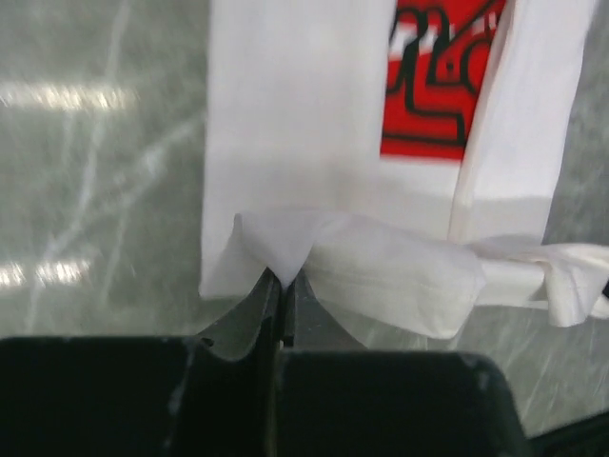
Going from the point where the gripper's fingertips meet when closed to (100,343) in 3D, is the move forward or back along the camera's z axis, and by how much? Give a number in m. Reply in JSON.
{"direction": "back", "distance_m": 0.115}

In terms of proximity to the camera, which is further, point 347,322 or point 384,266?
point 347,322

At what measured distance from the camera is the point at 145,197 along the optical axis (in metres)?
0.19

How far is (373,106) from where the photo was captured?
23.1cm

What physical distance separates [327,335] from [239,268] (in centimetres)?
14.5

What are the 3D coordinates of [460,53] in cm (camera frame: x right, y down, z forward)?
(10.5, -11.8, 24.7)

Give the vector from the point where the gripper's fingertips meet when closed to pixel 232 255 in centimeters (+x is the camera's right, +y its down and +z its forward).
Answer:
(-3.5, -0.3, 6.8)

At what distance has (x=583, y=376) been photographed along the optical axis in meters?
0.38

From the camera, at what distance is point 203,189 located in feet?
0.67

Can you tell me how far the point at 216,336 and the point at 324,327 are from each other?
2.4cm

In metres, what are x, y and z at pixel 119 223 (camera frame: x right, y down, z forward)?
(-0.095, -0.004, 0.192)

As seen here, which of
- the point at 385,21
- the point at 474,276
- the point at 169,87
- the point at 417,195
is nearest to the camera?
the point at 474,276

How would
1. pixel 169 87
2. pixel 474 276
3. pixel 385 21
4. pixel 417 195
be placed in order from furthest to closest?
pixel 417 195, pixel 385 21, pixel 169 87, pixel 474 276

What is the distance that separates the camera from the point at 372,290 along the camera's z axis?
171 millimetres

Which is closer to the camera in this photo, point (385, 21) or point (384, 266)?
point (384, 266)

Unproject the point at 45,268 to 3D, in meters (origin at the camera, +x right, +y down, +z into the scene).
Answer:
(-0.129, 0.018, 0.184)

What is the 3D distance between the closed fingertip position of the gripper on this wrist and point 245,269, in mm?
77

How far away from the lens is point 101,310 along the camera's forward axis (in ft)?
0.65

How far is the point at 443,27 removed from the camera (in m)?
0.24

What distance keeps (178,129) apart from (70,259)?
86mm

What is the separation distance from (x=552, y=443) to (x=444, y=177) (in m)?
0.32

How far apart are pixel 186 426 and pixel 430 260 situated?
0.15 m

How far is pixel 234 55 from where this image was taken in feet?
0.64

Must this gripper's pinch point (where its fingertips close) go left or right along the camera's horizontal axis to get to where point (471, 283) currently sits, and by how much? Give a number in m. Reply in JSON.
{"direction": "right", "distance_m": 0.082}

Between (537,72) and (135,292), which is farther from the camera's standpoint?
(537,72)

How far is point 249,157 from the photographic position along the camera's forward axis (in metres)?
0.21

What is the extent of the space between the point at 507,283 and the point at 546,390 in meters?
0.24
